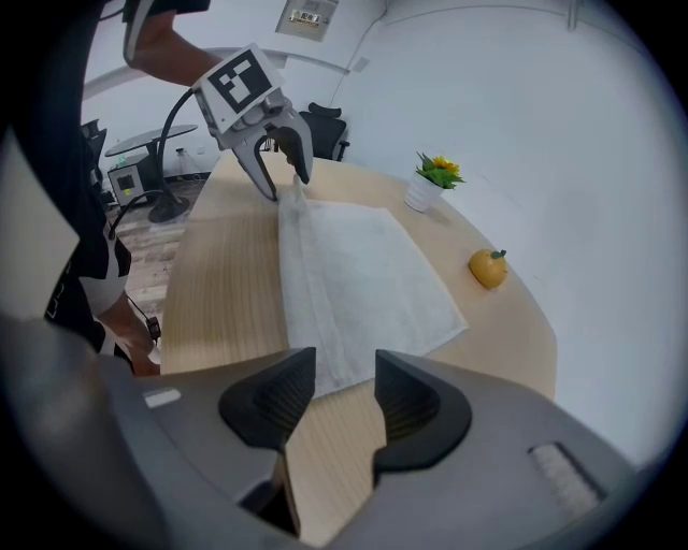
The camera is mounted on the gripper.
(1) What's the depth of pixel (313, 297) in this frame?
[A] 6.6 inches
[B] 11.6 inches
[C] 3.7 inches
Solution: A
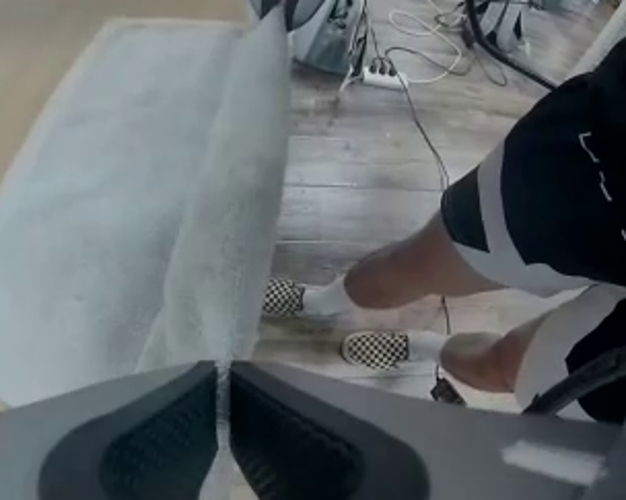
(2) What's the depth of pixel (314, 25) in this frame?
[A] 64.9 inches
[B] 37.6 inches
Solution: B
